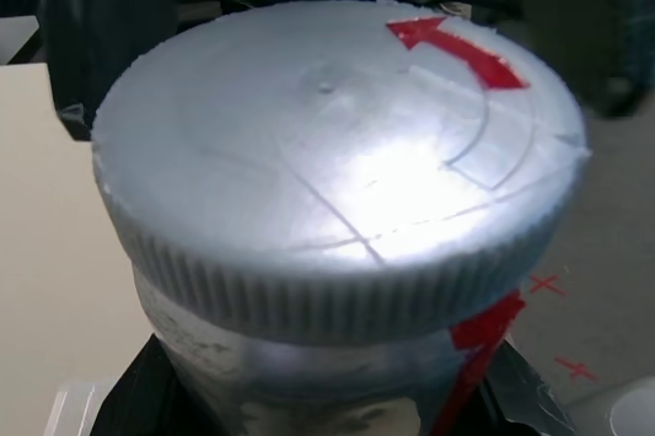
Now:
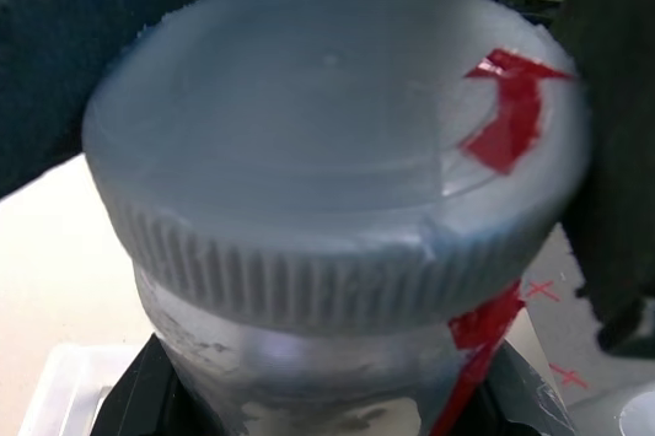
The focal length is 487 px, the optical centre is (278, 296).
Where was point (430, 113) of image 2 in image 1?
moved
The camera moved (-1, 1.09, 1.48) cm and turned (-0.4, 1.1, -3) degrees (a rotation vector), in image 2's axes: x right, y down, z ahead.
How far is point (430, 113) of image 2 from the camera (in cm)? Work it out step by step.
In image 1: it moved, so can't triangulate
Depth by eye ≈ 5.6 cm
